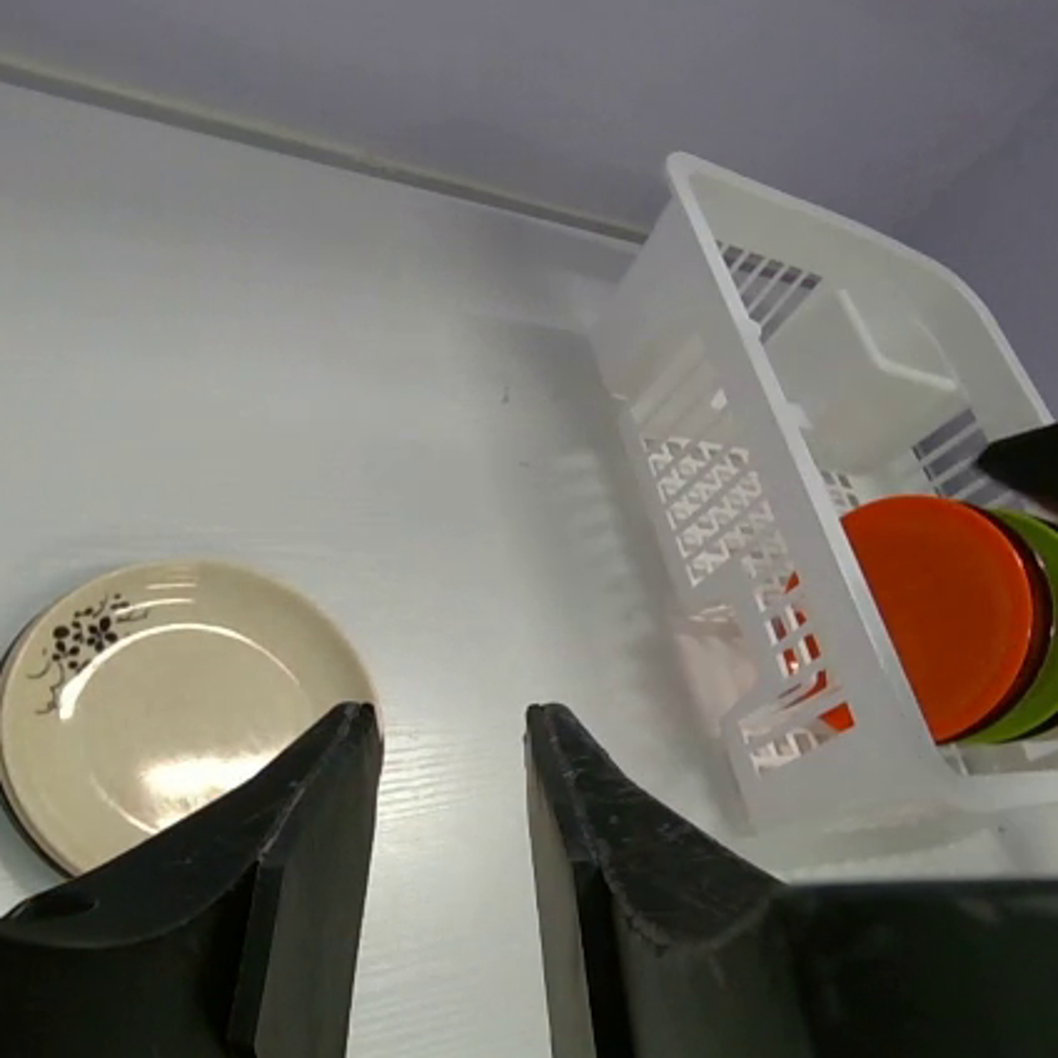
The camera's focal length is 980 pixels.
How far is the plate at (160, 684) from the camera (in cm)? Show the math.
Real size ≈ 14.9 cm
Edge pixels: (0, 785), (302, 596)
Size in the image = √((302 − 0)² + (785 − 596)²) = 356 px
Distance from the camera = focal length × real size ÷ size in the image = 980 × 14.9 ÷ 356 = 41.0 cm
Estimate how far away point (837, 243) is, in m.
0.672
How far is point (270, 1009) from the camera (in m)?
0.083
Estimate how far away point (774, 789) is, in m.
0.516
